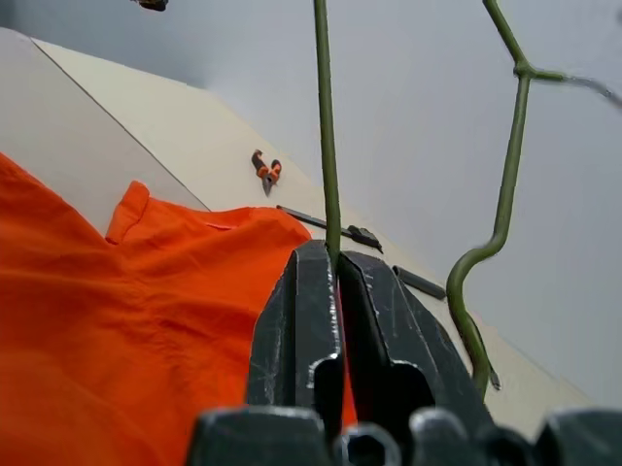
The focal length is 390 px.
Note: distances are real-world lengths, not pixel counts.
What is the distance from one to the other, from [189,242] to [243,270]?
0.055 meters

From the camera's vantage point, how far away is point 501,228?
4.96 inches

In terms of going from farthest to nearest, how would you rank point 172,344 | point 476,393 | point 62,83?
point 62,83 > point 172,344 > point 476,393

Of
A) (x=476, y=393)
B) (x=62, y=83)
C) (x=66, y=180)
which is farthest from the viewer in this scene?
(x=62, y=83)

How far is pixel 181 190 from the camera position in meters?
0.437

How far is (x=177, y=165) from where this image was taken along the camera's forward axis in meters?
0.480

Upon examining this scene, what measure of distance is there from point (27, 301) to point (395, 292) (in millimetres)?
218

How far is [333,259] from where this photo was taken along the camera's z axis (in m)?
0.091

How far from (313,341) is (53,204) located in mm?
275

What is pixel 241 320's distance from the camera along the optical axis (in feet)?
0.885

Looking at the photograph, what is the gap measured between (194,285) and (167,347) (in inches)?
2.69

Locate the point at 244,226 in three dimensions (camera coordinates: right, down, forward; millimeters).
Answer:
(-61, -6, 382)

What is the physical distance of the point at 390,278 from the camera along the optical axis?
0.076 metres

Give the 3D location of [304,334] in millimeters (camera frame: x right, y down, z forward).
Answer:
(0, 17, 62)

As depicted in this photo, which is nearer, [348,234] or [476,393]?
[476,393]

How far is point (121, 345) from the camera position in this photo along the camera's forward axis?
22.2cm

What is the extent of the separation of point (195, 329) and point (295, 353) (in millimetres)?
214

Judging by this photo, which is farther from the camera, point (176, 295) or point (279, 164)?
point (279, 164)

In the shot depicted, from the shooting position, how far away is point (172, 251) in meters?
0.318

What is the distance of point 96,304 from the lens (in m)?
0.234

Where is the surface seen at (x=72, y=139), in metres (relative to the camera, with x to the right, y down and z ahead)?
(-0.247, -0.099, 0.402)

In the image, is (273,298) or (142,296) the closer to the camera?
(273,298)

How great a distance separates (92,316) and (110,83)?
1.575 feet
